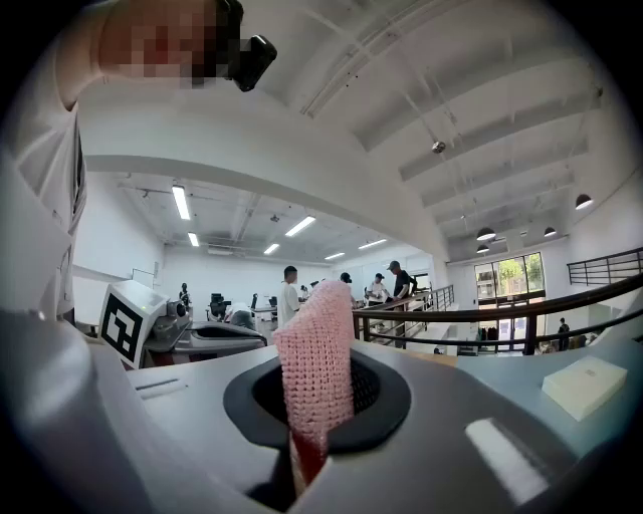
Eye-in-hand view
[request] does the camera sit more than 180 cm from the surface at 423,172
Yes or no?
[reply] yes
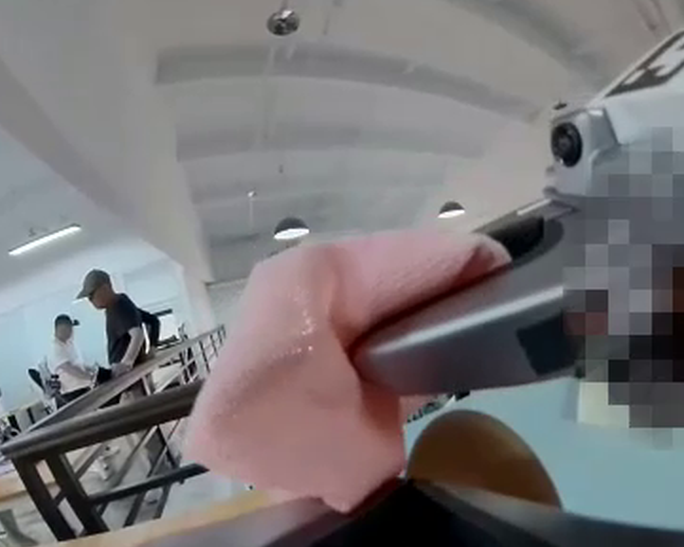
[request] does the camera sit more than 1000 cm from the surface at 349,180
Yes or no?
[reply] no
